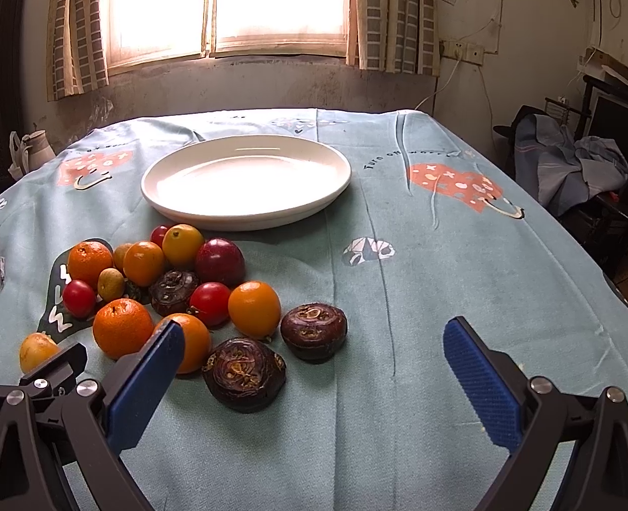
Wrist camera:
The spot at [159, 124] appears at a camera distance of 62.6 cm.
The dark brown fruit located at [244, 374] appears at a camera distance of 15.7 cm.
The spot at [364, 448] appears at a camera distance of 14.0 cm.
